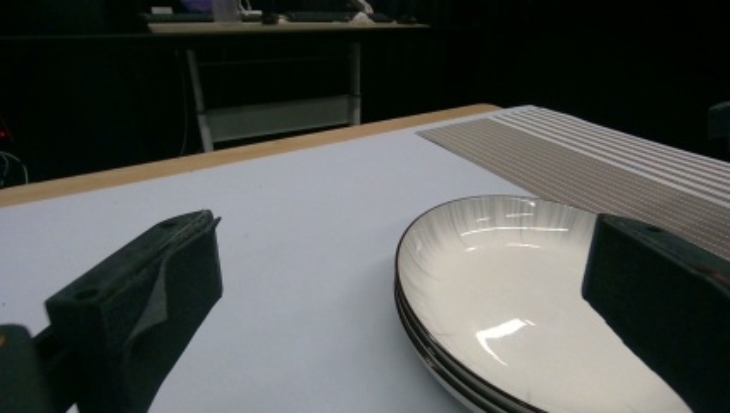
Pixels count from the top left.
Check the photo: how much farther is the spot at [680, 183] than the spot at [333, 367]? [centimetres] 21.0
Check the photo: how much farther is the spot at [305, 123] than the spot at [18, 162]? [centimetres] 46.2
Check the photo: how much farther is the spot at [612, 246] than the spot at [114, 315]? [centimetres] 2.5
How far back from the lens is the spot at [402, 155]? [centimetres] 47.7
How long would a straight line from the spot at [612, 246] to the spot at [18, 162] be? [centimetres] 187.9
Give me the direct distance from the spot at [402, 155] to the spot at [333, 367]. [centimetres] 31.3
